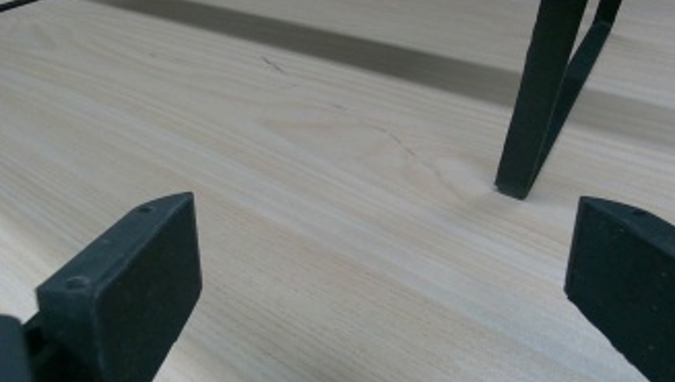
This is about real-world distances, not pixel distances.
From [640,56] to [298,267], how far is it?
7.96 inches

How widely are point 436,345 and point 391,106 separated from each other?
11.0cm

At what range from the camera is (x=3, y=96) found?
20.8 centimetres

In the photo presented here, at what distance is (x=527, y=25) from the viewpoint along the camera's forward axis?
0.820 feet

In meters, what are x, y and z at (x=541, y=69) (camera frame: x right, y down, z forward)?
(0.052, -0.031, 0.112)

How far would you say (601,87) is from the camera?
0.636 ft

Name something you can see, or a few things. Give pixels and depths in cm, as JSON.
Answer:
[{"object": "shelf leg", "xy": [545, 71], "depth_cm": 11.2}]

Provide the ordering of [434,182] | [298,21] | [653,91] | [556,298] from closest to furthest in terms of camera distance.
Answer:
[556,298], [434,182], [653,91], [298,21]

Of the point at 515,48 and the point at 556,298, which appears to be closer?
the point at 556,298

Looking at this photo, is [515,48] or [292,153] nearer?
[292,153]

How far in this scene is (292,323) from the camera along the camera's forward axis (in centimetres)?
11.3

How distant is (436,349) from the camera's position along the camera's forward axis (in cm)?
10.6

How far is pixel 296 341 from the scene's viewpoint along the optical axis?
109 millimetres

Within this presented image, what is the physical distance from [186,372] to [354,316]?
0.135 feet

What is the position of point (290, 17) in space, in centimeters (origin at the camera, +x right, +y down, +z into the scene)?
(-2.9, -10.5, 27.1)

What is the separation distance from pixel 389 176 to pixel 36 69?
0.641ft

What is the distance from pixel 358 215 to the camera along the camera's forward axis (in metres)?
0.14

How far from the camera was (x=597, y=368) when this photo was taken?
0.10m
